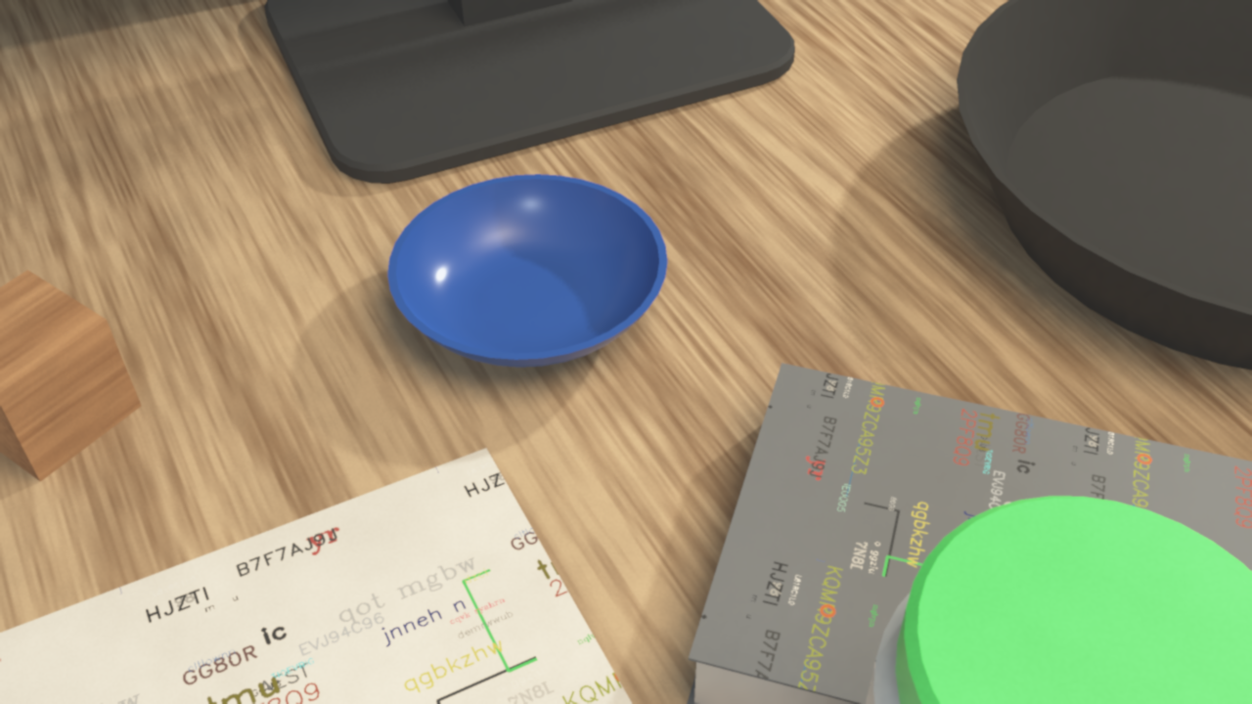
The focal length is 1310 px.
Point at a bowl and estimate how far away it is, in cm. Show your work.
Pixel: (527, 269)
Endpoints: (391, 291), (665, 250)
Size in the image = sqrt((665 - 391)^2 + (291 - 250)^2) = 277 px
Physical size ≈ 10.0 cm
Depth = focal length * physical size / size in the image = 1310 * 10.0 / 277 = 47.3 cm
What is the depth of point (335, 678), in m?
0.38
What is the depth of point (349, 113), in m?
0.56
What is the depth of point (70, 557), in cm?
41.3
